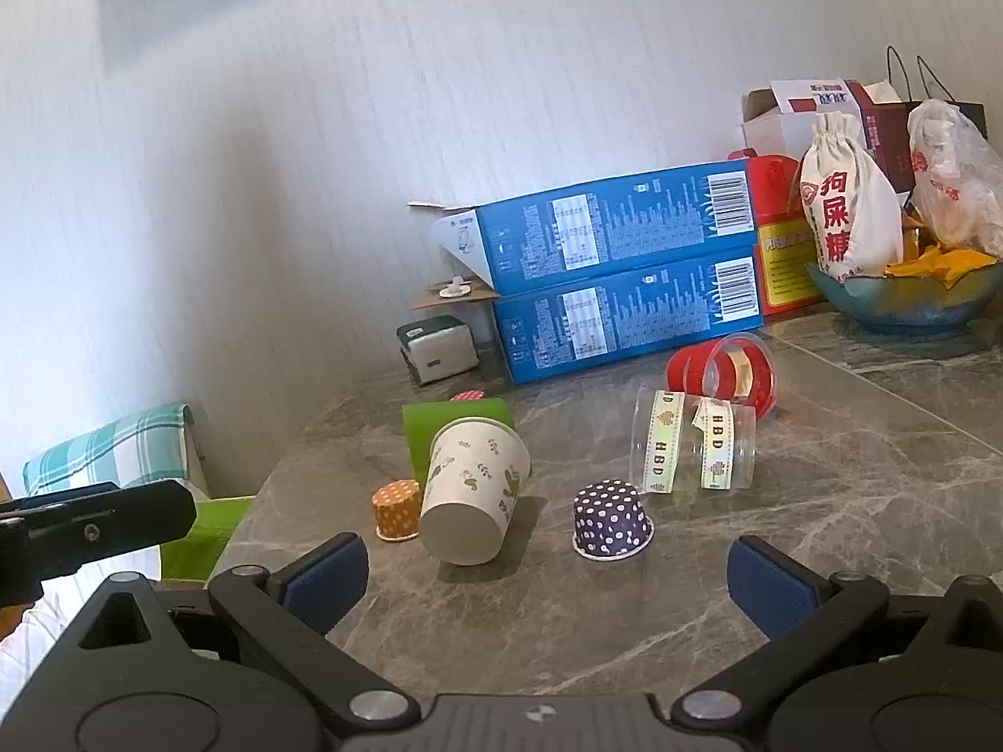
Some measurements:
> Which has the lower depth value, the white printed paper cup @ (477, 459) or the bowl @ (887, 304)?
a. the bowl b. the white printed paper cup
b
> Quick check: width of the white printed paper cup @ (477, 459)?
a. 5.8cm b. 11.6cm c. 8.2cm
a
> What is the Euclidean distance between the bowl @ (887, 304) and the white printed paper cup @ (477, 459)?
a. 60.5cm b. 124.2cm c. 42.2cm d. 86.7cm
c
